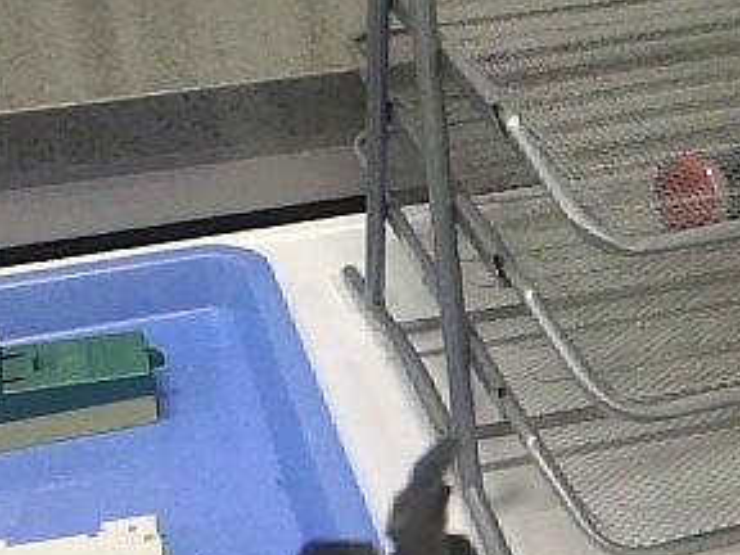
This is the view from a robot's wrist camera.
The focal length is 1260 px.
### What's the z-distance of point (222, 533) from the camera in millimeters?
Looking through the camera, point (222, 533) is about 525mm away.

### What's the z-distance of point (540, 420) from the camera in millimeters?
Looking through the camera, point (540, 420) is about 558mm away.

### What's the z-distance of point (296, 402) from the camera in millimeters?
Looking through the camera, point (296, 402) is about 561mm away.

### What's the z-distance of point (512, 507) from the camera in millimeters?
Looking through the camera, point (512, 507) is about 534mm away.

